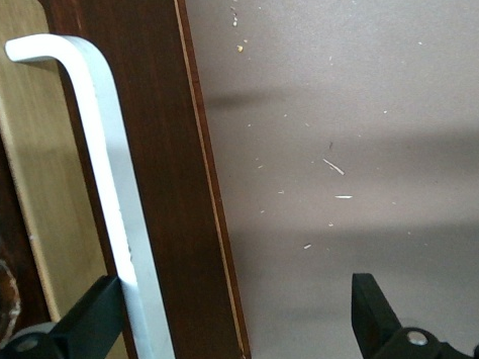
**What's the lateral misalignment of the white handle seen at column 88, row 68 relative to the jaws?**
Around 0.048 meters left.

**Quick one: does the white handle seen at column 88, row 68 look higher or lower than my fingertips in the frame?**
The white handle seen at column 88, row 68 is higher in the frame.

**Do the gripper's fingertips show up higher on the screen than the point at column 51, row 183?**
No.

